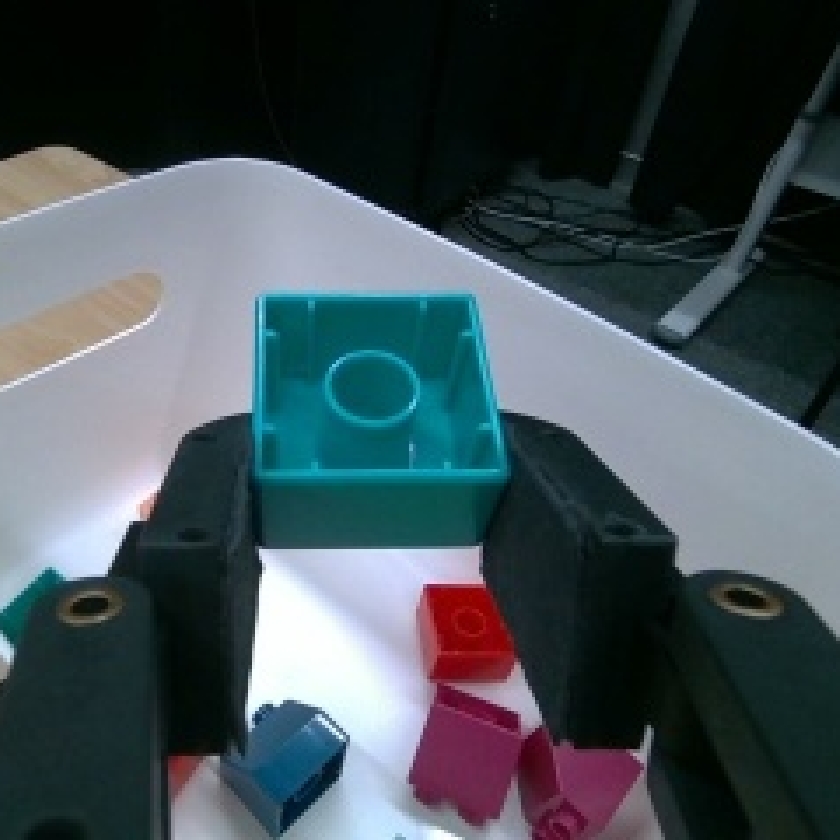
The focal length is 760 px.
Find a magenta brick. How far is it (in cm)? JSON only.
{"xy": [463, 768], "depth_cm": 25.1}
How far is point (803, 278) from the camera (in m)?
1.778
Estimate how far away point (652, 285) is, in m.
1.723
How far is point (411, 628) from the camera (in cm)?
30.9
